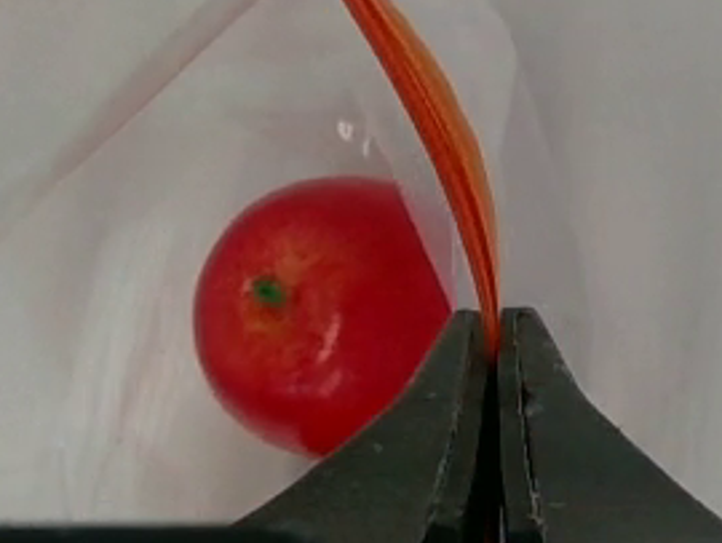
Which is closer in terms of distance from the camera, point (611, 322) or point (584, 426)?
point (584, 426)

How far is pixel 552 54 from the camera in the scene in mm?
327

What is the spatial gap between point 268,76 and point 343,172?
4.2cm

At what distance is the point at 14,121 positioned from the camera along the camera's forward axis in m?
0.369

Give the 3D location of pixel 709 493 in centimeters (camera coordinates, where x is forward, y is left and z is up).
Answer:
(29.7, -10.1, -6.4)

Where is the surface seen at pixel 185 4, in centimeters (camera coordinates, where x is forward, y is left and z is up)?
(35.6, 5.8, 8.9)

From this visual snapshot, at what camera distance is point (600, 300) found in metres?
0.313

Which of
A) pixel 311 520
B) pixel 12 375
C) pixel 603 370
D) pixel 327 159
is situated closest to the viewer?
pixel 311 520

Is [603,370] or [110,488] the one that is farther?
[110,488]

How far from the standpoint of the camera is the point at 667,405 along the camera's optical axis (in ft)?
0.996

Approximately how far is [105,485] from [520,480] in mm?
278

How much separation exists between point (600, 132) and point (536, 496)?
250mm

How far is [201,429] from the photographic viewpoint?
33.7 cm

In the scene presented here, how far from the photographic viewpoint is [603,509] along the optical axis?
0.080 metres

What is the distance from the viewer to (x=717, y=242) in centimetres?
30.4

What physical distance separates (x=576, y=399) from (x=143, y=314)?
25.9cm

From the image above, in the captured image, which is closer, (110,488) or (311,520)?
(311,520)

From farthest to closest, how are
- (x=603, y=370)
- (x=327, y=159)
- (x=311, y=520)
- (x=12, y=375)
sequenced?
(x=12, y=375) → (x=327, y=159) → (x=603, y=370) → (x=311, y=520)

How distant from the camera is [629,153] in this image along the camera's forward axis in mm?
316

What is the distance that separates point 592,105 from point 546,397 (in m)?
0.230

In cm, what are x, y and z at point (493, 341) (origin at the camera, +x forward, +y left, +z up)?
(12.9, -1.6, -0.9)

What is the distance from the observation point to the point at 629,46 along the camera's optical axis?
320 mm

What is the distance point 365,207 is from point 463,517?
0.182 meters
